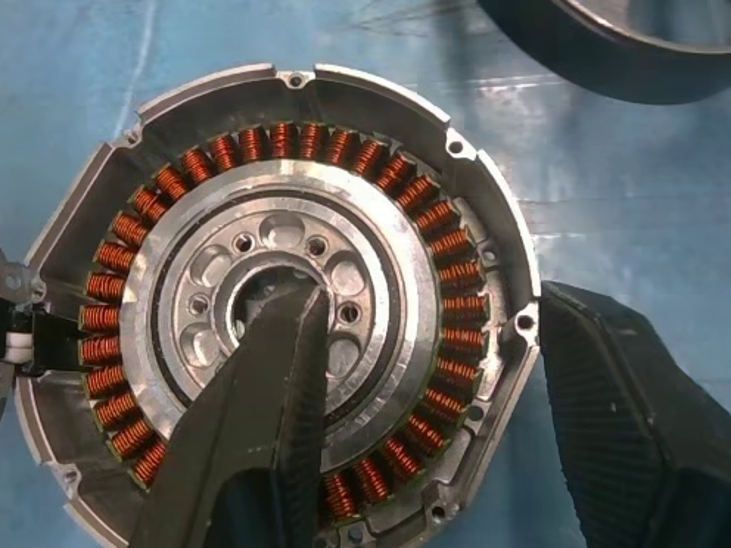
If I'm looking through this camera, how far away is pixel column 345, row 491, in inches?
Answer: Pixel column 345, row 491 sits about 4.1 in away.
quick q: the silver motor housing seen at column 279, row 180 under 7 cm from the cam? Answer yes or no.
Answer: no
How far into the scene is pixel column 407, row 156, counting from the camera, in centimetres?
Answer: Its depth is about 11.9 cm.
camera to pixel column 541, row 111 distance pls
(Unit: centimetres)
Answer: About 13.6 cm.
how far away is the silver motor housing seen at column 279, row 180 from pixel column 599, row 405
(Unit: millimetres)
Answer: Straight line: 72 mm.
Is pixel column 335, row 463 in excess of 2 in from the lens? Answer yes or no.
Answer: yes
